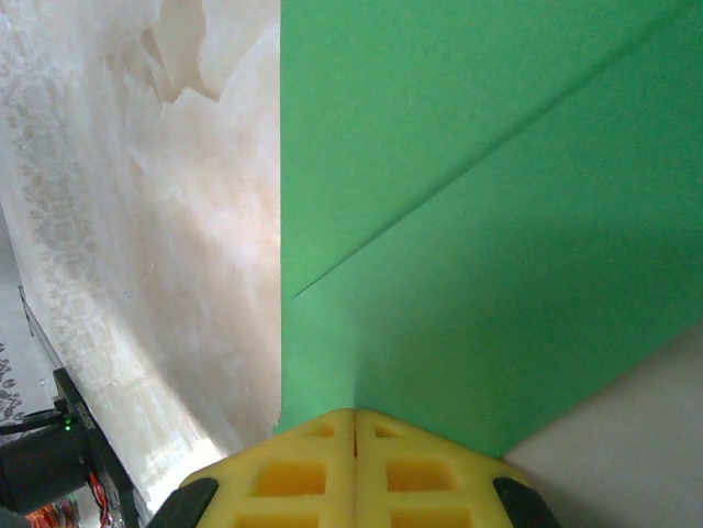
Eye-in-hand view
Measured in 3D, the distance from the surface at 110,318 to the surface at 655,238 is 260mm.
The camera sees the surface at 324,29 at a depth of 73mm.
The surface at 110,318 lies at roughly 242mm from the camera.
